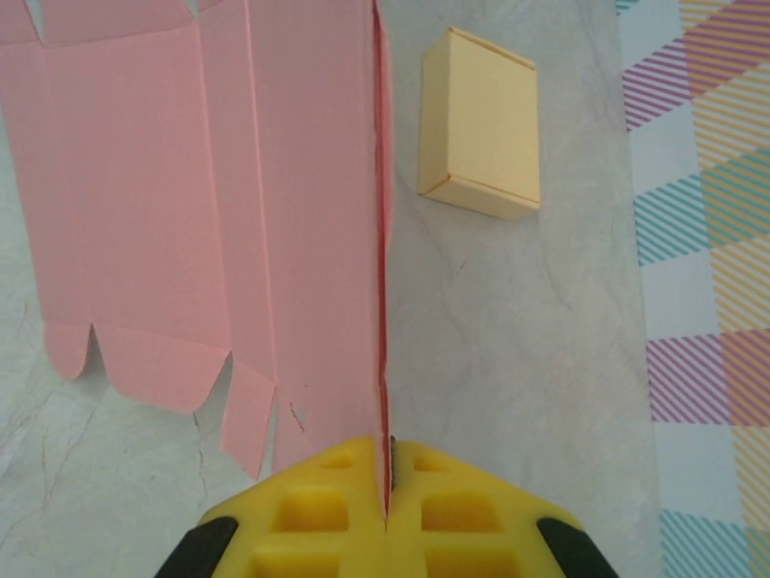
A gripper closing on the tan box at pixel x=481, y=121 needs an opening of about 11.5 cm.
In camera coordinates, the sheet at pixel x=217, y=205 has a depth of 18.7 cm.
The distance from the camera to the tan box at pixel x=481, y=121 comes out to 41.7 cm.
